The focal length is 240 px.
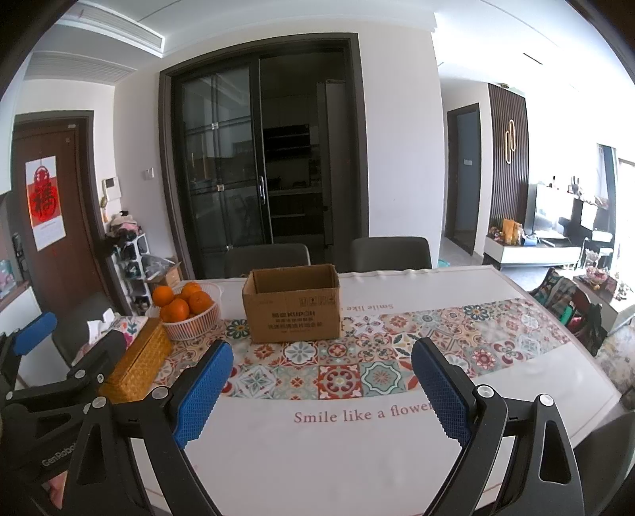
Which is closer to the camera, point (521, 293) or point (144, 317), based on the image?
point (144, 317)

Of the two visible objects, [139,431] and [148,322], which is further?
[148,322]

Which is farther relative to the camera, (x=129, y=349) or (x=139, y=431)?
(x=129, y=349)

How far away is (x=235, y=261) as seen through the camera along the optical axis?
39.42 inches

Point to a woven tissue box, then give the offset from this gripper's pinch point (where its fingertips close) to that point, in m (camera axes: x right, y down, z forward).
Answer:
(137,363), offset (-0.430, 0.174, 0.293)

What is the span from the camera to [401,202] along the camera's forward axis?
166.1 centimetres

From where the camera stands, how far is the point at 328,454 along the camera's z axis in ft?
1.108

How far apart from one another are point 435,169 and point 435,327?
1.395 metres

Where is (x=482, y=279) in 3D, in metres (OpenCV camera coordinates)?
(0.668, 0.024, 0.856)

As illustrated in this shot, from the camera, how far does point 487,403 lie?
0.063m

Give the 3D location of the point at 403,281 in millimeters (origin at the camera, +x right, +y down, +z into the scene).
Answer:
(309, 31, 890)

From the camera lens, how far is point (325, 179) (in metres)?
1.855

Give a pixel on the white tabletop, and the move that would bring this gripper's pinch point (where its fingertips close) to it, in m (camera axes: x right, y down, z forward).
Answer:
(337, 456), offset (0.028, 0.276, 0.204)

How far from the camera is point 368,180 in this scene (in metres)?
1.600

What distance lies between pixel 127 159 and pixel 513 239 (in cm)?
402.8

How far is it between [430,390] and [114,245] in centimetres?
227.5

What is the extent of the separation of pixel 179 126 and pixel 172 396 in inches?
84.35

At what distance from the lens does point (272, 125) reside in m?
3.192

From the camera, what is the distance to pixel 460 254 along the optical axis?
120.57 inches
